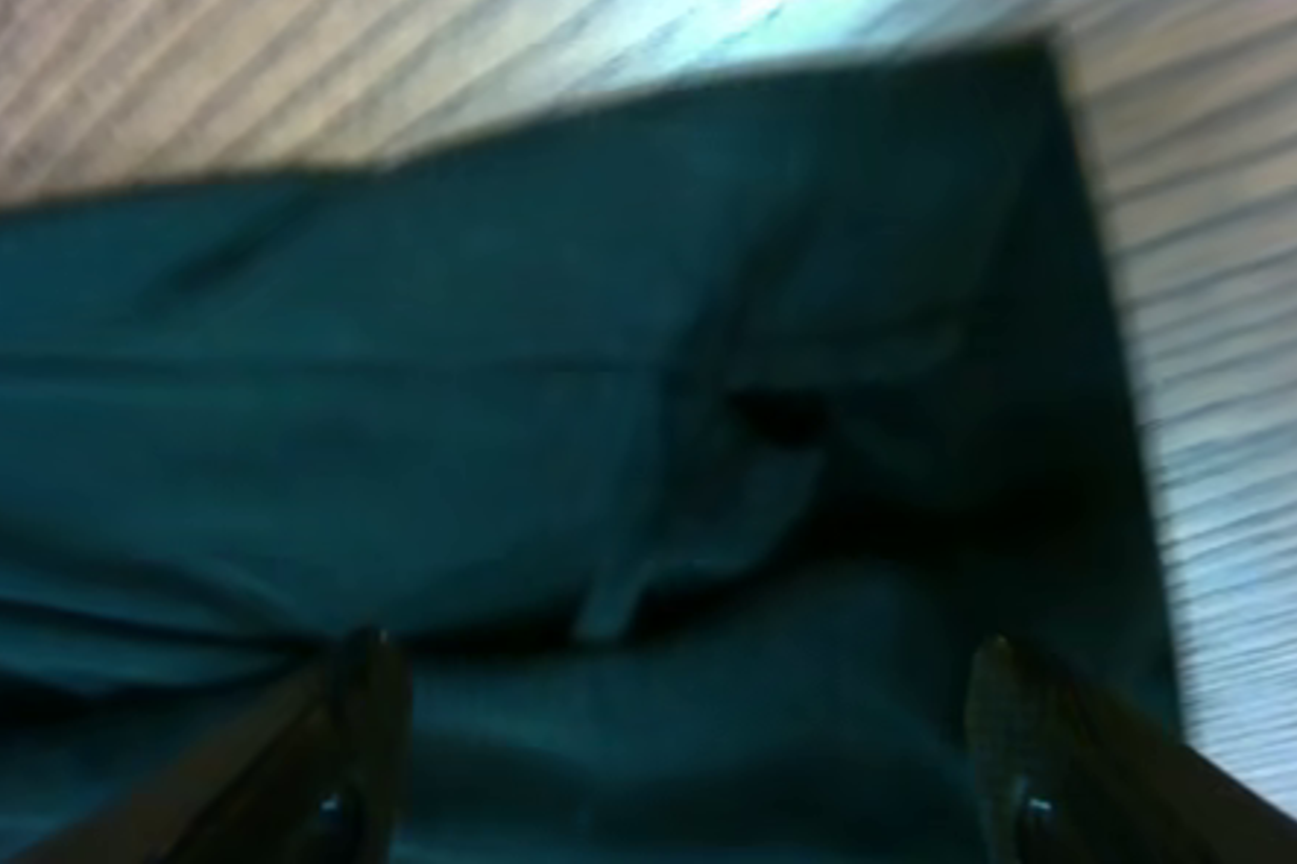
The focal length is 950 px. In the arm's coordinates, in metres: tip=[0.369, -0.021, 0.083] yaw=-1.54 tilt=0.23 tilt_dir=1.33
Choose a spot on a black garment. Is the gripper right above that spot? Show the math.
Black garment: at (625, 399)
Going straight down, the gripper lands at: (796, 339)
Error right in the image ≈ -0.033 m
Error up in the image ≈ -0.015 m
Image right, in the arm's axes = (cos(yaw), sin(yaw)) = (cos(-1.54), sin(-1.54)) = (0.031, -1.000)
Image up, in the arm's axes = (-sin(yaw), cos(yaw)) = (1.000, 0.031)
Move = error right · image right + error up · image up = -0.033 · (0.031, -1.000) + (-0.015) · (1.000, 0.031) = (-0.016, 0.033) m
Goal = tip + move = (0.369, -0.021) + (-0.016, 0.033) = (0.353, 0.012) m
Length of the move = √((-0.016)² + 0.033²) = 0.037 m
Lined up (within 0.02 m)? 0.037 ≥ 0.02, so no
